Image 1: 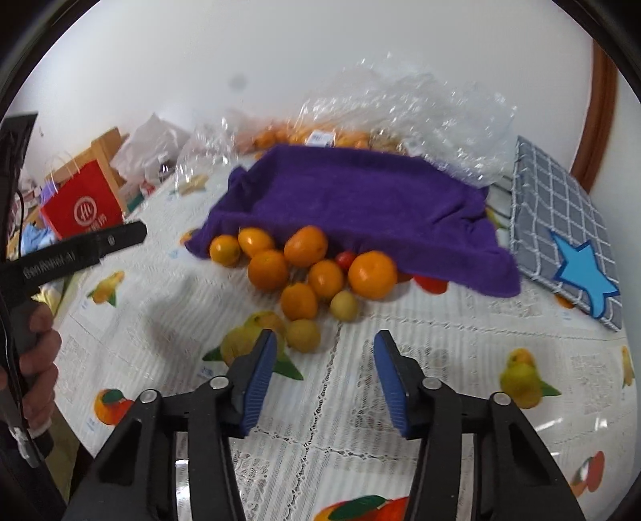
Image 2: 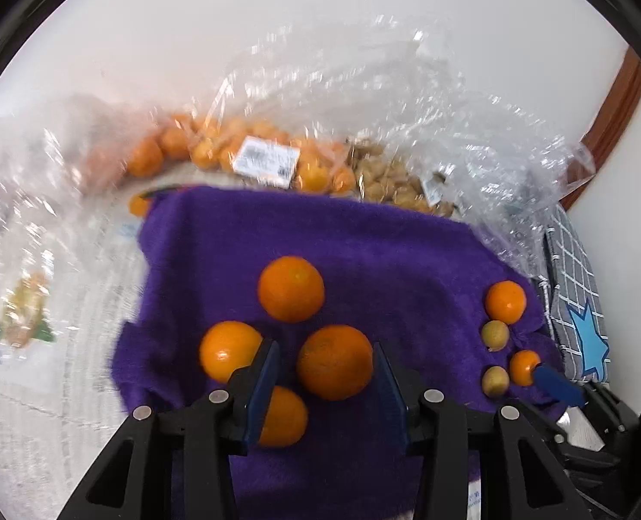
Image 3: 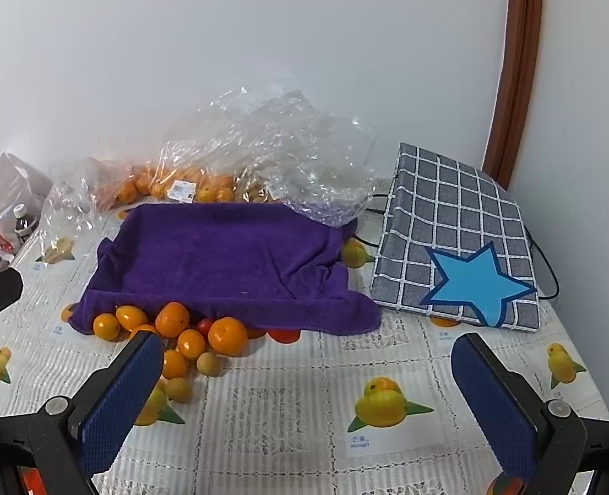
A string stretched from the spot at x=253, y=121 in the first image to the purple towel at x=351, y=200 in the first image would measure twelve inches.
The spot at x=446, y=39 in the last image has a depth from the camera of twenty-one inches.
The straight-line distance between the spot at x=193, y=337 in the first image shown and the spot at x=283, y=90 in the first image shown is twenty-two inches.
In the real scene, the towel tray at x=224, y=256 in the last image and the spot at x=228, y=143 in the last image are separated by nine inches, point to point.
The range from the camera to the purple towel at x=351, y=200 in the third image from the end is thirteen inches.
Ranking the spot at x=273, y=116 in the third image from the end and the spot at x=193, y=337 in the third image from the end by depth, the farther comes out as the spot at x=273, y=116 in the third image from the end.
